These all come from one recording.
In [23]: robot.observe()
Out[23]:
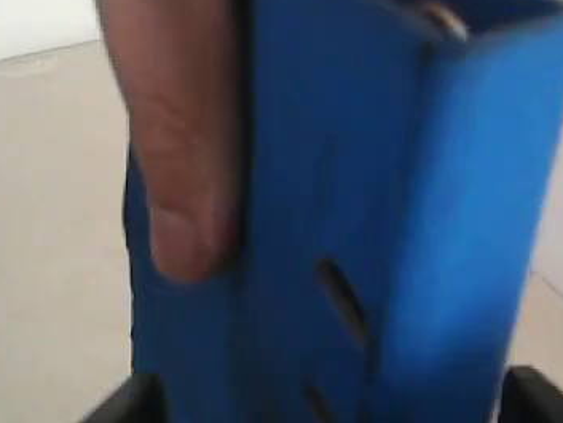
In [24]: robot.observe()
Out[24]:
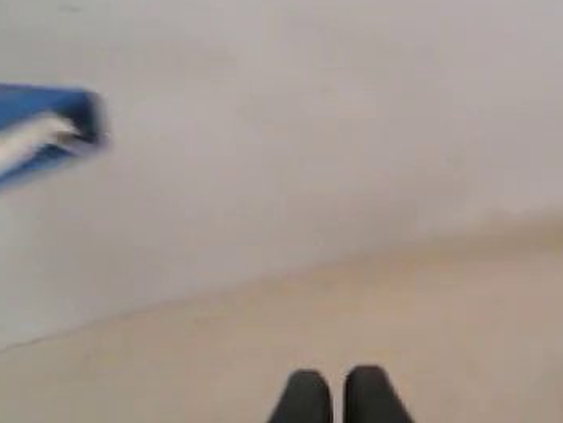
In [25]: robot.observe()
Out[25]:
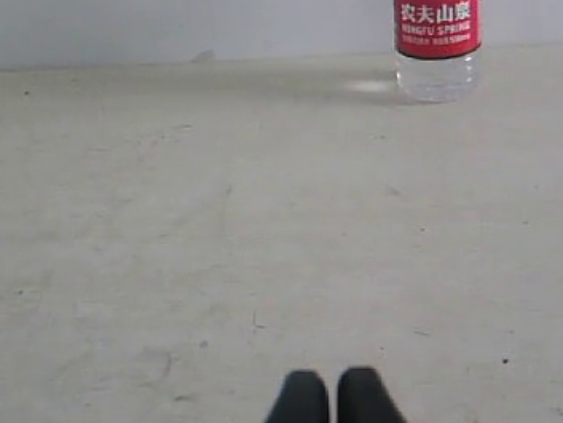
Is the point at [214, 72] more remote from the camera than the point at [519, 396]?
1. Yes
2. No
1
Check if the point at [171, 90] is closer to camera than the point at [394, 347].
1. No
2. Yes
1
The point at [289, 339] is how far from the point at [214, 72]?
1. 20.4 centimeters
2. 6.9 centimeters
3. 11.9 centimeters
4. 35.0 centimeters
4
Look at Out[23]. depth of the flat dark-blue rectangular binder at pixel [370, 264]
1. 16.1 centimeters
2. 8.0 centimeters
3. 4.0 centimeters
2
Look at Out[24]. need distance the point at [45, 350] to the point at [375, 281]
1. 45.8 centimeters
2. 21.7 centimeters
1
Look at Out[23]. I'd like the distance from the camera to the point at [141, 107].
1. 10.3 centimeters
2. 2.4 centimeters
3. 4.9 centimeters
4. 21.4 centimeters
1
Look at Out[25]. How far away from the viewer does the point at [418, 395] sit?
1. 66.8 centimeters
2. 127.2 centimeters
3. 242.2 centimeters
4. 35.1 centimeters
4
